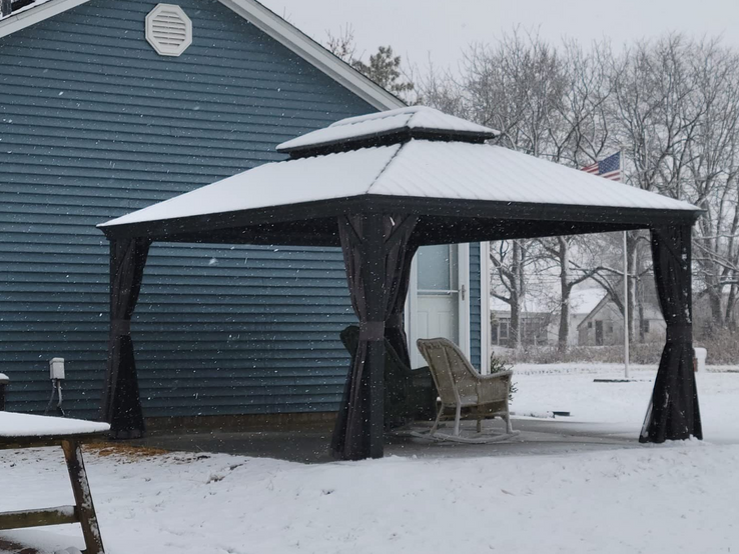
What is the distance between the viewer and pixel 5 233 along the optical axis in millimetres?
12945

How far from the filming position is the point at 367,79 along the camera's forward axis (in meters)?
14.9

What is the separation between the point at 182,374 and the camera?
1389 centimetres

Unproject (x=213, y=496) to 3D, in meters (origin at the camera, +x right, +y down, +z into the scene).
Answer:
(-1.10, 1.55, 8.32)

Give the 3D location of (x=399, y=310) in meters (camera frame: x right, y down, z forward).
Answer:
(0.35, 0.39, 13.79)

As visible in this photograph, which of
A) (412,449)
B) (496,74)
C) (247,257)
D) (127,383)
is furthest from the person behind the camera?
(496,74)

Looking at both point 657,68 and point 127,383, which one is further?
point 657,68

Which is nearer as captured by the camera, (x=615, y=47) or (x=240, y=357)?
(x=240, y=357)

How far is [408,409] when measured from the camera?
36.7ft

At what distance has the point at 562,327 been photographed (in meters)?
40.5

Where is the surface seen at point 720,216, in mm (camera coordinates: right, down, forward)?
(12184, -2103, 40688)

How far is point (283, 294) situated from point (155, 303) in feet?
5.30

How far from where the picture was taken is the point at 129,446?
450 inches

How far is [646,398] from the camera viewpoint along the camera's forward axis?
2083 centimetres

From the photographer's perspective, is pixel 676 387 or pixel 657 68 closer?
pixel 676 387

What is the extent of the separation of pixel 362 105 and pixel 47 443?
9900 mm

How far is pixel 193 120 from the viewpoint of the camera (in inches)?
555

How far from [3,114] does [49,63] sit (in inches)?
31.9

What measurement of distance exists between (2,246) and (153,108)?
2.42m

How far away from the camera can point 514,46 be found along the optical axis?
129 ft

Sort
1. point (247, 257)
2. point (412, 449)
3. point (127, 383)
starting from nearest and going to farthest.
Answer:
point (412, 449) → point (127, 383) → point (247, 257)

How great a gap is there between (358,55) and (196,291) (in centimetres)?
2585

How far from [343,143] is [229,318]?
11.8 ft
